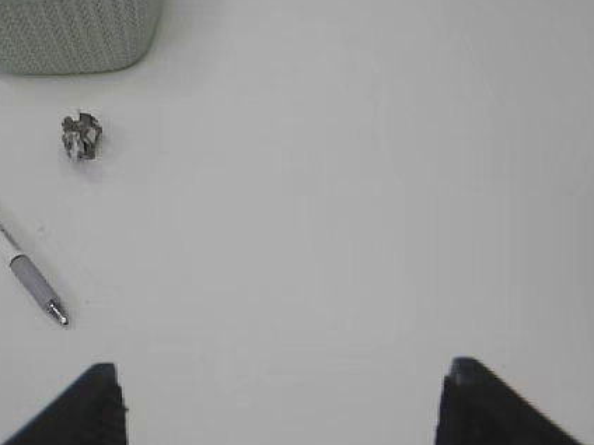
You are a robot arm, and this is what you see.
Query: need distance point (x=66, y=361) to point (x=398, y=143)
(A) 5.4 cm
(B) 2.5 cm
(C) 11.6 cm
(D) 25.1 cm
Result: (D) 25.1 cm
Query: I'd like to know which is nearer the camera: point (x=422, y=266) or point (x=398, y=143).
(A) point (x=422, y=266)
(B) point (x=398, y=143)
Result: (A) point (x=422, y=266)
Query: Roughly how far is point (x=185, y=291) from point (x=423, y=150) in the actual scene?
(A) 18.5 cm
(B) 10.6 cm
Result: (A) 18.5 cm
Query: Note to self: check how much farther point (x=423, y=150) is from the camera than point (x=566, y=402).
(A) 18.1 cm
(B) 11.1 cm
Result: (B) 11.1 cm
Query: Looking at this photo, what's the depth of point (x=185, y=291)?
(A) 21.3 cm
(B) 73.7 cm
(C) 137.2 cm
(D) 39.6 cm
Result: (D) 39.6 cm
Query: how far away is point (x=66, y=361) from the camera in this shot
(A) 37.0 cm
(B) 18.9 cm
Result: (A) 37.0 cm
